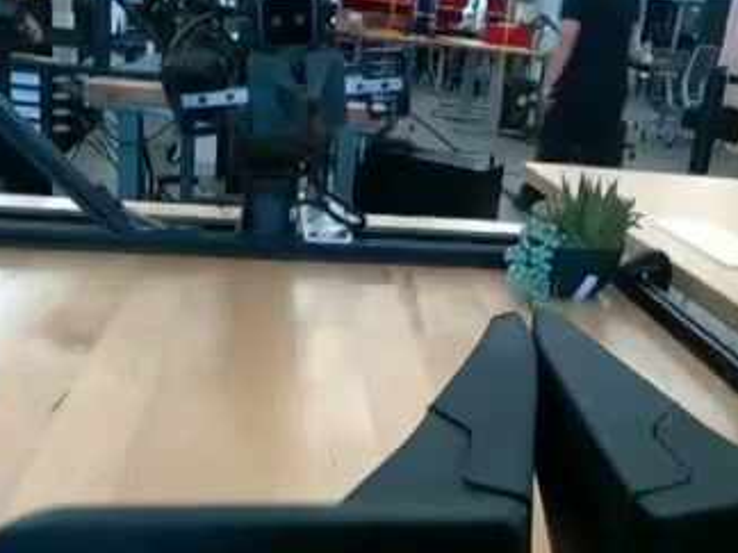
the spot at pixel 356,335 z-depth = 622 mm
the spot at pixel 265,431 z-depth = 474 mm
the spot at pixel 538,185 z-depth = 1174 mm
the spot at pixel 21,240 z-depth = 767 mm
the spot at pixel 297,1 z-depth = 569 mm
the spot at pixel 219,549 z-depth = 36 mm
